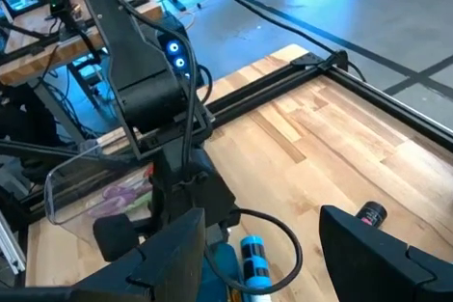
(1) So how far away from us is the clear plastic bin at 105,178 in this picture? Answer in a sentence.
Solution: I'd say 64.1 centimetres.
